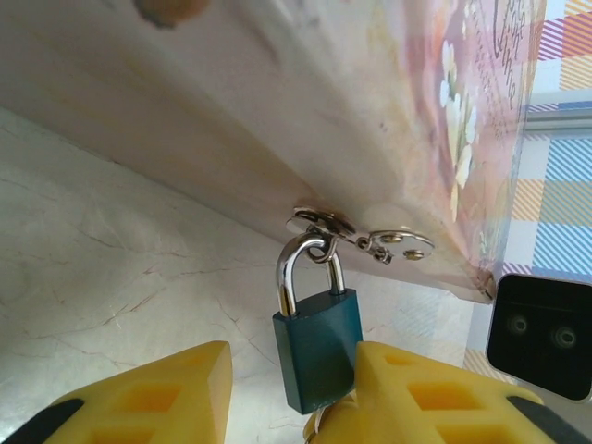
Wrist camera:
- I need to know which is nearer the camera, the surface at (396, 300) or the teal padlock seen at (317, 347).
- the teal padlock seen at (317, 347)
- In terms of depth, which comes first from the camera: the surface at (122, 312) or the hasp seen at (320, 222)?
- the hasp seen at (320, 222)
- How far does the camera sit from the surface at (207, 345)?
- approximately 86 mm
